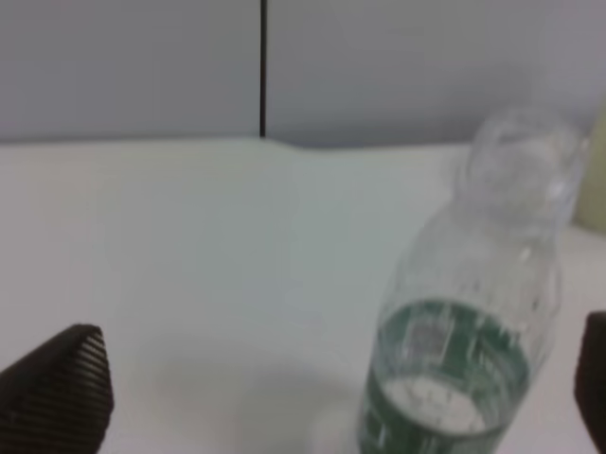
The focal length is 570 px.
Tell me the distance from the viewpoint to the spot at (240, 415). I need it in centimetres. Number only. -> 21.7
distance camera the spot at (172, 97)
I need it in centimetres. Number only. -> 42.7
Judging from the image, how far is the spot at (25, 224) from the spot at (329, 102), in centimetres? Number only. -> 24.9
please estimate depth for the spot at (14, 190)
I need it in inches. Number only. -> 12.7
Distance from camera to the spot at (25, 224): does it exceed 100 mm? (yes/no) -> yes
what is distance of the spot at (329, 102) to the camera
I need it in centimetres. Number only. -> 45.8
